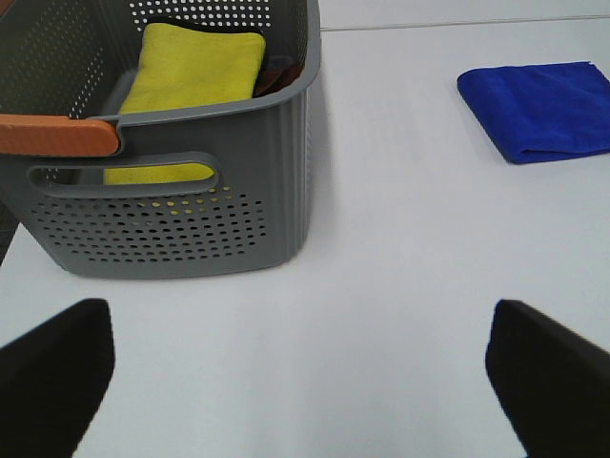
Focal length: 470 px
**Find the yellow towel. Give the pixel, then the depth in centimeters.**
(x=195, y=72), 48.9 cm

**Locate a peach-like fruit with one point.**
This image doesn't seem to have a peach-like fruit in it.

